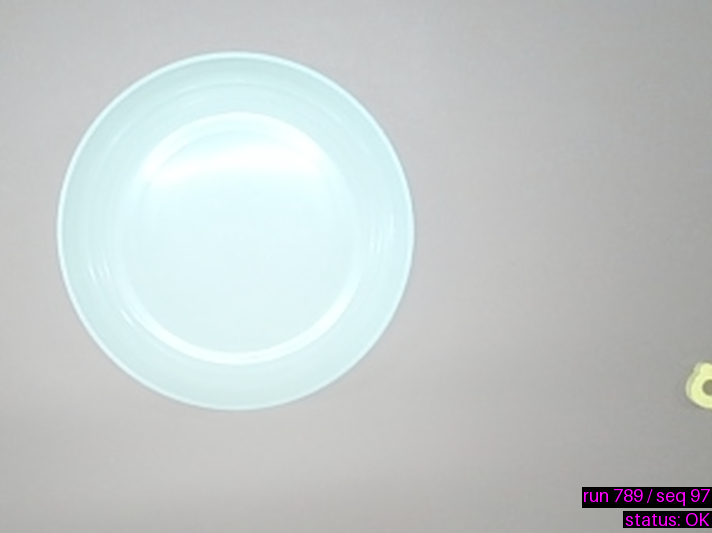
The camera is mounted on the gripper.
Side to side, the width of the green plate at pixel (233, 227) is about 7.8 inches.
